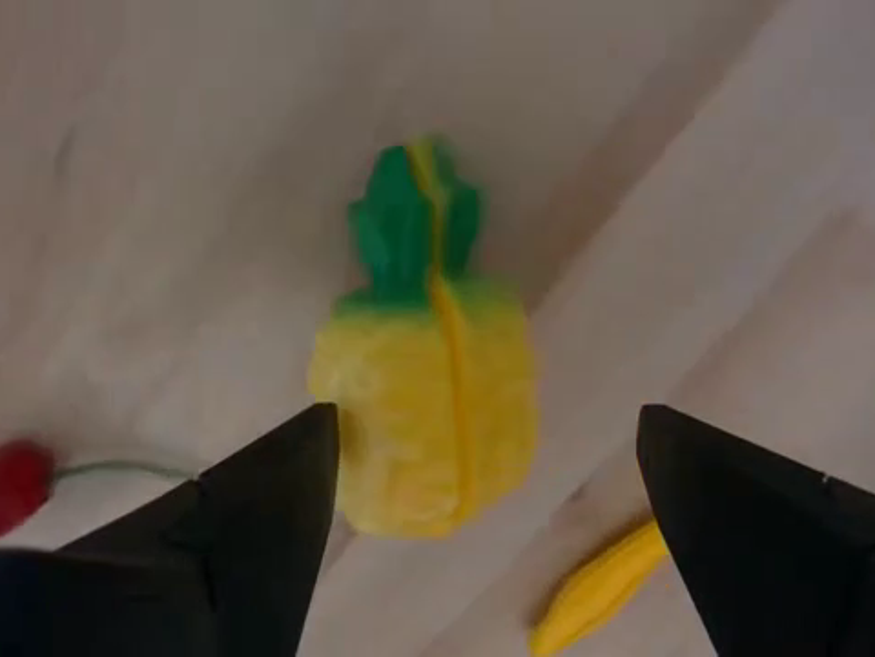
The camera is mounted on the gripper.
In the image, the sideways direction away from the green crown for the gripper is right.
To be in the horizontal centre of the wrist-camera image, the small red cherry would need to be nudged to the right.
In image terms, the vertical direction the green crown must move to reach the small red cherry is down.
